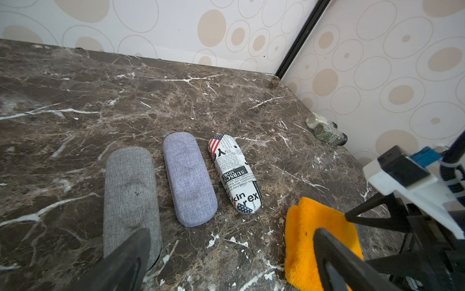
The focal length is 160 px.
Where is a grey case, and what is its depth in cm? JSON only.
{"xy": [192, 193], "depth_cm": 24.3}
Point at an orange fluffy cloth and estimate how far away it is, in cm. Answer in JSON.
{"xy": [309, 216], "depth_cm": 28.2}
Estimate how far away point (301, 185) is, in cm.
39.7
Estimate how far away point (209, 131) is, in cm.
38.6
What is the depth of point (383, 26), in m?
0.539
